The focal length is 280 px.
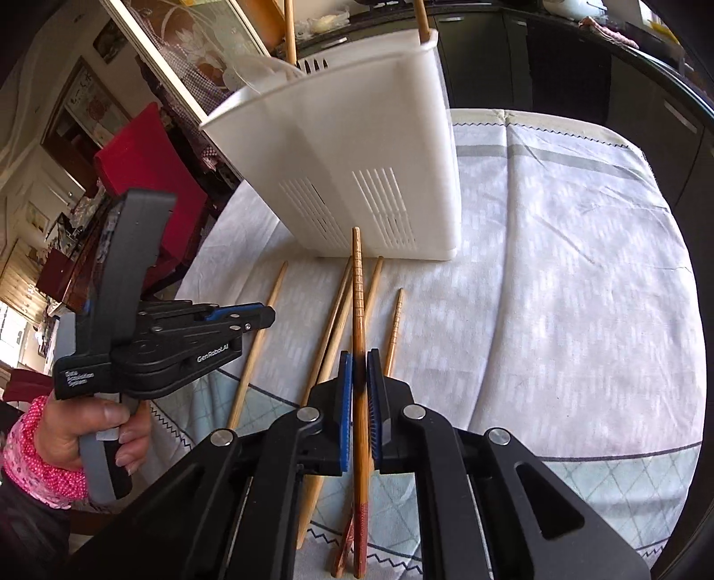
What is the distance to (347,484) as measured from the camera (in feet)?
0.50

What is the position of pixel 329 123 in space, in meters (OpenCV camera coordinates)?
(-0.012, -0.082, 0.114)

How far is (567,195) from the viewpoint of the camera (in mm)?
187

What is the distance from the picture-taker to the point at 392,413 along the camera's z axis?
0.268 ft

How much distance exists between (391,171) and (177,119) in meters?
1.20

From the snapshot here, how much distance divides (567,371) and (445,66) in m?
1.68

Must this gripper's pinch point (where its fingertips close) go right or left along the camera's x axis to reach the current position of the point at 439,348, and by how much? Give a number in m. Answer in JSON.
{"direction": "right", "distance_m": 0.056}

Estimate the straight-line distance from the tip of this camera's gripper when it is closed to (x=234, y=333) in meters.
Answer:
0.08

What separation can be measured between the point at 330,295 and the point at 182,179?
3.711 feet

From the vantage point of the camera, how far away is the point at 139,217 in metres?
0.10

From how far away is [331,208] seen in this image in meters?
0.18

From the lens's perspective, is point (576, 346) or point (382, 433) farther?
point (576, 346)

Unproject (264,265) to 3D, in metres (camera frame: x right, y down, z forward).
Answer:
(-0.095, -0.031, 0.278)

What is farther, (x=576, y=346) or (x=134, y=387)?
(x=576, y=346)

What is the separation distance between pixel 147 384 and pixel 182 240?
1.09 m

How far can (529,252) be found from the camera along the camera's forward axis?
0.18 metres

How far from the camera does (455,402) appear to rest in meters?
0.16

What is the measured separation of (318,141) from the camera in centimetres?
12.6

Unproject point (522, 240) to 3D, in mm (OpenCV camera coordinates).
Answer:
(133, -43, 187)

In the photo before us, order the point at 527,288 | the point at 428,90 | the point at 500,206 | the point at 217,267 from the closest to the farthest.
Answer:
the point at 428,90 → the point at 527,288 → the point at 500,206 → the point at 217,267

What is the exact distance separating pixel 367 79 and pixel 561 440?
0.22 meters

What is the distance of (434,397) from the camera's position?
16.3 centimetres

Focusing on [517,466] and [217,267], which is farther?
[217,267]

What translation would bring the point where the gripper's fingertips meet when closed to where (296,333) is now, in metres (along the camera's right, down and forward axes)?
(-0.050, -0.004, 0.094)

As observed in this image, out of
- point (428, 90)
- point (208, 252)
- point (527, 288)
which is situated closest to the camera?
point (428, 90)

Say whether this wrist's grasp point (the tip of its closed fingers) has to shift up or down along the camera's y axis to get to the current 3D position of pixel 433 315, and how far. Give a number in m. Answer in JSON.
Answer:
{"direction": "up", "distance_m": 0.022}
